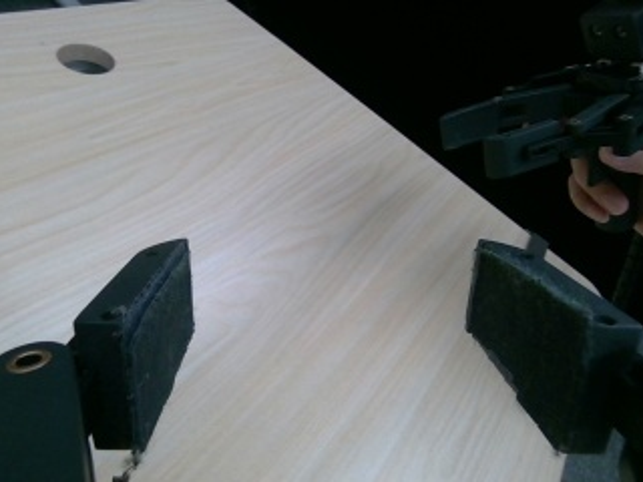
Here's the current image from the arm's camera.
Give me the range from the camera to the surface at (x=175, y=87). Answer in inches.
16.2 in
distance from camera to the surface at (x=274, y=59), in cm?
52.0 cm
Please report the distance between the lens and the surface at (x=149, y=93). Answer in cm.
39.0 cm
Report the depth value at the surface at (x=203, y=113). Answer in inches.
15.9 in
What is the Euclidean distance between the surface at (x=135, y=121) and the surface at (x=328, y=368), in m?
0.259 m
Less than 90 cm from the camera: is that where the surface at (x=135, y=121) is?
yes
